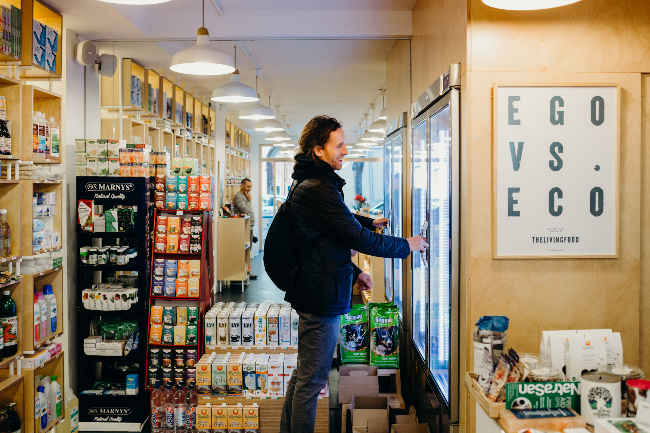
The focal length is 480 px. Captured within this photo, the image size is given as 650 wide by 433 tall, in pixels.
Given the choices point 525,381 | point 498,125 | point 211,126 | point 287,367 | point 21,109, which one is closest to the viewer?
point 525,381

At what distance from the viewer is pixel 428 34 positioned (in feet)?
10.7

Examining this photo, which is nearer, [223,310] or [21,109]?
[21,109]

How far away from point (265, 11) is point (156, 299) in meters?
2.57

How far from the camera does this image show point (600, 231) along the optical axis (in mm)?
2303

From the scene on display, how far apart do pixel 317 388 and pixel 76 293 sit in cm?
231

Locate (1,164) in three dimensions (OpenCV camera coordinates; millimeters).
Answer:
(-1894, -307, 2807)

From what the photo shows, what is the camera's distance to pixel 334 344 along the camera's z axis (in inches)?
101

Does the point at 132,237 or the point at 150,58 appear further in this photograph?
the point at 150,58

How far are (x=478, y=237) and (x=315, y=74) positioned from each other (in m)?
5.27

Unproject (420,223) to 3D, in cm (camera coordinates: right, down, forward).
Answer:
(70, 5, 348)

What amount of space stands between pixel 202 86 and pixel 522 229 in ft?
20.4

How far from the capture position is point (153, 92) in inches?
224

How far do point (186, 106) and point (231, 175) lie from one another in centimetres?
389

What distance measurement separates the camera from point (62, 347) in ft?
11.8

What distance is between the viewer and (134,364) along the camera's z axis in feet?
12.8

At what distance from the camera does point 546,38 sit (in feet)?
7.48

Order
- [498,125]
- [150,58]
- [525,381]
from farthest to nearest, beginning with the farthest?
1. [150,58]
2. [498,125]
3. [525,381]

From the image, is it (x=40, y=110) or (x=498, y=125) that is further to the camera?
(x=40, y=110)

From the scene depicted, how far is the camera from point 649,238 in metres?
2.39

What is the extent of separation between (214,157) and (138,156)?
18.1ft

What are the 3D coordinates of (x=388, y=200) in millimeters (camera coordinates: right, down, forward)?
(714, -184, 5383)

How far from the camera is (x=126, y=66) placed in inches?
197
